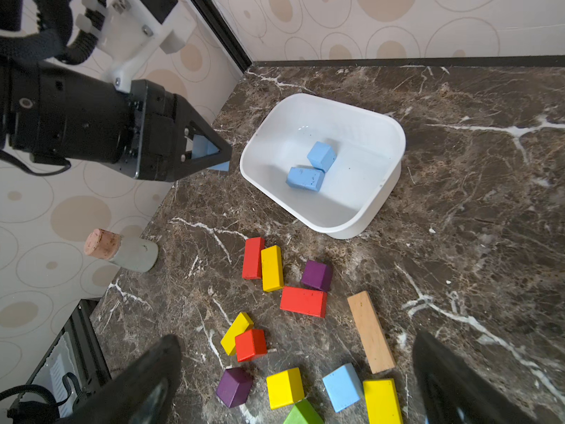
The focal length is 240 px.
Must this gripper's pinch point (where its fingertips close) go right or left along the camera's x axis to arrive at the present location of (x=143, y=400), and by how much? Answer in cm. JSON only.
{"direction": "left", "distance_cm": 5.0}

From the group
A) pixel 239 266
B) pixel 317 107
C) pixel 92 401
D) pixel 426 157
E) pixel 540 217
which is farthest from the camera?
pixel 239 266

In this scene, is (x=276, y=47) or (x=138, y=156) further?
(x=276, y=47)

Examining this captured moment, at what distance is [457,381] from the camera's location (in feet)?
0.219

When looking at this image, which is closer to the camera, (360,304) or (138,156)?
(138,156)

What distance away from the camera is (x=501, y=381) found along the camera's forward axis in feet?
0.667

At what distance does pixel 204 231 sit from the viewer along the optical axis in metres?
0.486

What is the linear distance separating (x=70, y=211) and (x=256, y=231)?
1.465ft

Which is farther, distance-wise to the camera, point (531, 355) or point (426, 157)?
point (426, 157)

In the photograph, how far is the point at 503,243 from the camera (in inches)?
9.37

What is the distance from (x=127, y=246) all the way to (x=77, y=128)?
0.384 metres

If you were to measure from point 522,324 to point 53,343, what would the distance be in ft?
2.926

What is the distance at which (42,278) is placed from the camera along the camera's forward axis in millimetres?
556

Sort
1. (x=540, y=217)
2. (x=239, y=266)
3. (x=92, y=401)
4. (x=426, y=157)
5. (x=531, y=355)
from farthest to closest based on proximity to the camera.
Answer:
1. (x=239, y=266)
2. (x=426, y=157)
3. (x=540, y=217)
4. (x=531, y=355)
5. (x=92, y=401)

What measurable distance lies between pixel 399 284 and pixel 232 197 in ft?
1.095

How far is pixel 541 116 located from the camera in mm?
261

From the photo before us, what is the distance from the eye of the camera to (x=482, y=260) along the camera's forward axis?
0.242 meters

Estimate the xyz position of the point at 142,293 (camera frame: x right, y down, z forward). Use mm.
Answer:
(-289, 158, 511)

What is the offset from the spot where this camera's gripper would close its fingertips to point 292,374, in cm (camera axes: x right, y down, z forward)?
(0.7, 12.8, 18.4)

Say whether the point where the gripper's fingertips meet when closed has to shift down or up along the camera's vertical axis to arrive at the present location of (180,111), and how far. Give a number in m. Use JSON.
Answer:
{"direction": "up", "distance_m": 0.125}

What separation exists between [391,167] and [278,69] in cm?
44.4

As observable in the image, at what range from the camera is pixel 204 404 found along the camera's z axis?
1.135 ft

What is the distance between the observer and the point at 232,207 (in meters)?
0.472

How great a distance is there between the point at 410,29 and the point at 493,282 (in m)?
0.380

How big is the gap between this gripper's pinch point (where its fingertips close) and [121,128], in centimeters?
18.3

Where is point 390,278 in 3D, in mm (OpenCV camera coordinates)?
(132, 75, 281)

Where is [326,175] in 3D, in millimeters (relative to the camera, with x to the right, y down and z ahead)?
(73, -55, 384)
